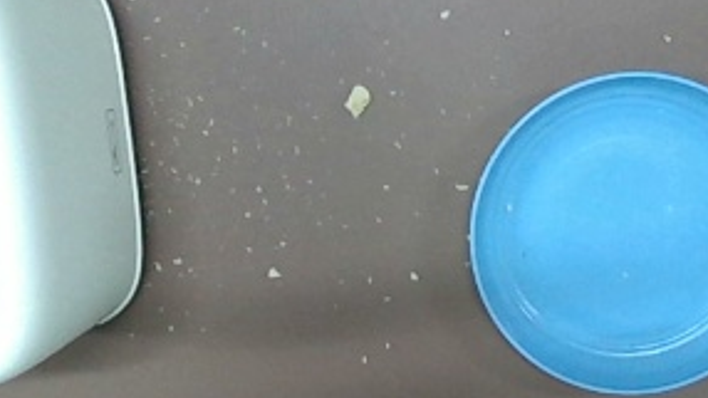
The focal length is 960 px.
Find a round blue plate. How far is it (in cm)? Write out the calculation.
Pixel: (632, 231)
Edge pixels: (633, 72), (633, 394)
Apparent size = 394 - 72 = 322 px
Actual size: about 20.1 cm
Depth = focal length * actual size / apparent size = 960 * 20.1 / 322 = 59.9 cm
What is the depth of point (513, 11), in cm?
59.3
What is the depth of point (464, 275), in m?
0.614
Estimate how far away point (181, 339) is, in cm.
62.1
